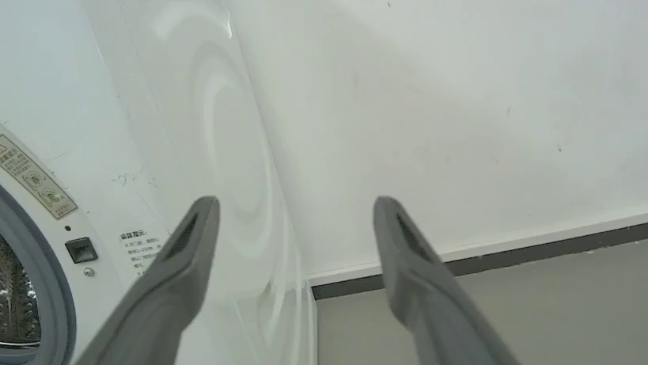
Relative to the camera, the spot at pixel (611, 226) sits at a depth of 86.8 cm.
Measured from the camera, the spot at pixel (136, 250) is 29.6 cm away.
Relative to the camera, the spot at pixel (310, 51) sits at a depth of 74.0 cm.
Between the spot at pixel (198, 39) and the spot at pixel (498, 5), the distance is 55.4 cm.
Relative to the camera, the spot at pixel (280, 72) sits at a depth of 75.2 cm.
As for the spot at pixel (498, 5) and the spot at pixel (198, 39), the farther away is the spot at pixel (498, 5).
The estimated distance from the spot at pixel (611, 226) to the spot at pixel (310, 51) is 73.6 cm.
